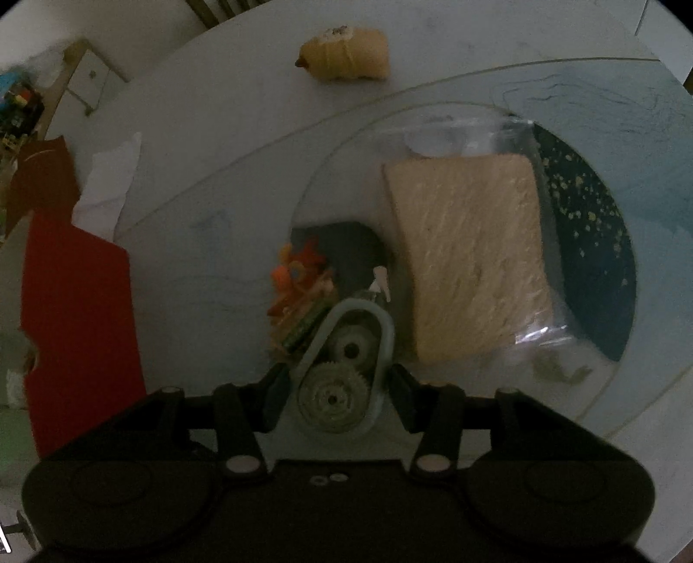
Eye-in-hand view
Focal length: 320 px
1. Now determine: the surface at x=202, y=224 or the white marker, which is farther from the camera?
no white marker in view
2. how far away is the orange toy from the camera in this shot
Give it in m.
about 0.174 meters
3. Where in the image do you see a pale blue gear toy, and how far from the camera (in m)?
x=343, y=373, 0.121 meters
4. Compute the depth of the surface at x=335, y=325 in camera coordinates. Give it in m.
about 0.130 meters
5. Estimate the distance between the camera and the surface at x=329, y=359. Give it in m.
about 0.131 meters
